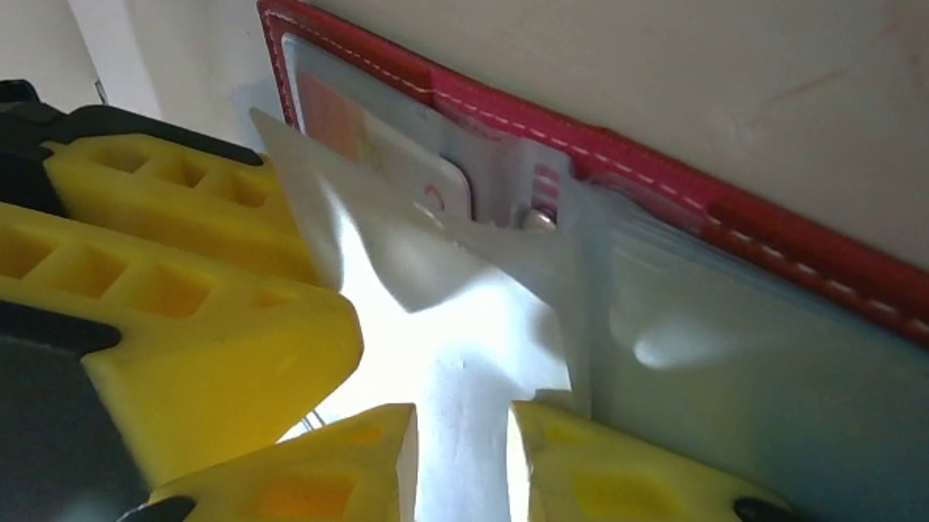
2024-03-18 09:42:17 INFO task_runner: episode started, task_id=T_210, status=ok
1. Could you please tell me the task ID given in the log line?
The task ID is T_210.
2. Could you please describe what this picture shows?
Yellow gripper fingers are near a red-edged holder with clear plastic sleeves, one of which has a card in it, on a pale surface.
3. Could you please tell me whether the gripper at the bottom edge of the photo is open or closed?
It is open, with a gap between its two fingers.
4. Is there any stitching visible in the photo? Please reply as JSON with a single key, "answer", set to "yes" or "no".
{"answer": "yes"}
5. Relative move from jaws to the holder located at (665, 174)? Use centimeters.
1.9cm to the right, 4.9cm up, 1.4cm back
